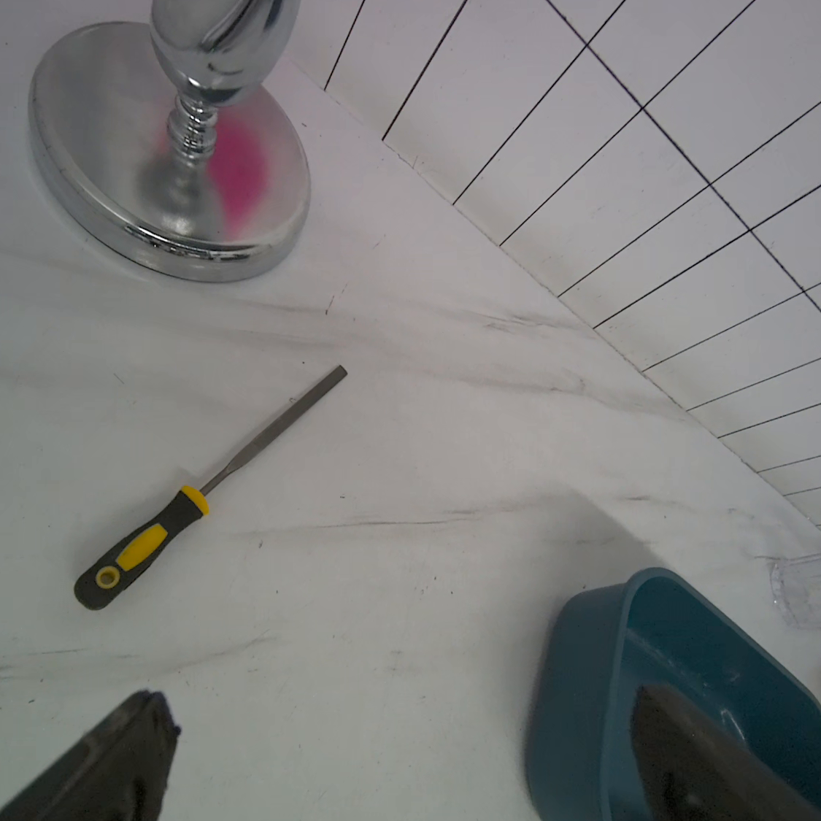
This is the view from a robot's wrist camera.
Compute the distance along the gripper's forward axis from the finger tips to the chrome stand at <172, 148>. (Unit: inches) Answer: About 9.6 in
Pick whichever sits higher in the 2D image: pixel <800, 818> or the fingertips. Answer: The fingertips
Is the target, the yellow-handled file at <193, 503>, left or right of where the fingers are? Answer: Left
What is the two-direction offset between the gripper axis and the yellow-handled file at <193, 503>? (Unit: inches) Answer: 3.4 in left, 1.7 in down
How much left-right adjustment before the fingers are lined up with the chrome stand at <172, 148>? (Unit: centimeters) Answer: 11.5 cm left
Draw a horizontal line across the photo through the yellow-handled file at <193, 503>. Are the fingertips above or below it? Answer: Below
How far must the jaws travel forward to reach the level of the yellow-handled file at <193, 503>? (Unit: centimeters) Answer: About 12.6 cm
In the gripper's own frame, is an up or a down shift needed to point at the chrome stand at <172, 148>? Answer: Up
